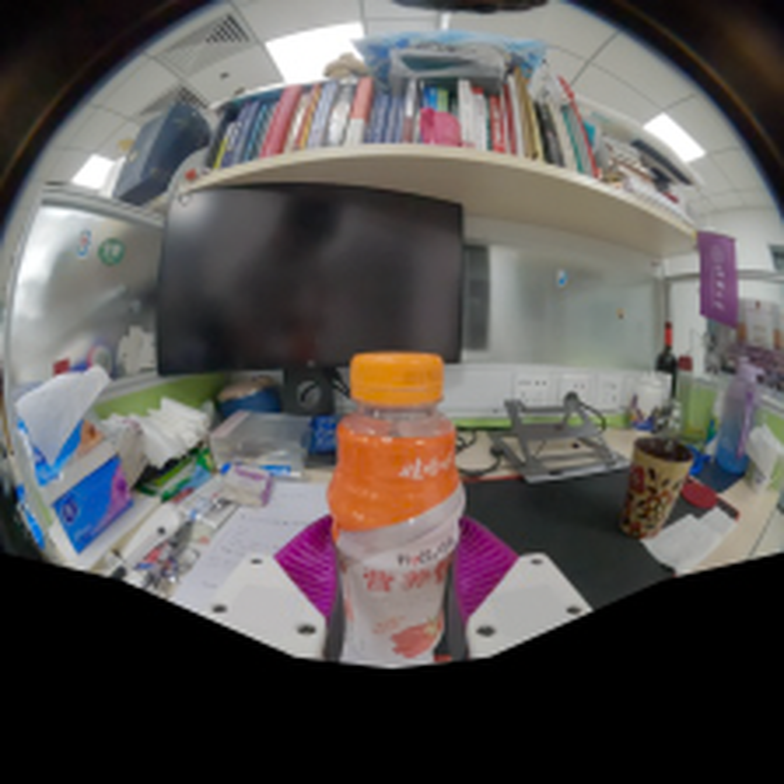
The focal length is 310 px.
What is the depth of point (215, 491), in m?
0.32
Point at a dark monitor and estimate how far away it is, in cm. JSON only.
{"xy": [309, 281], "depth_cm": 45.9}
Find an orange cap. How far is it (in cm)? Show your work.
Position in the image: (397, 379)
Endpoints: (397, 355), (397, 407)
Span in the image = 407 - 355 = 52 px
Real span ≈ 1.6 cm
Distance = focal length · real span / span in the image = 310 · 1.6 / 52 = 9.5 cm
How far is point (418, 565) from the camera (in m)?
0.10
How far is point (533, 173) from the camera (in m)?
0.34
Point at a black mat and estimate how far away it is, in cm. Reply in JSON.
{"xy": [561, 537], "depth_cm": 27.2}
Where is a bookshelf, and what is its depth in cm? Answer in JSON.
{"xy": [386, 134], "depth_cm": 36.6}
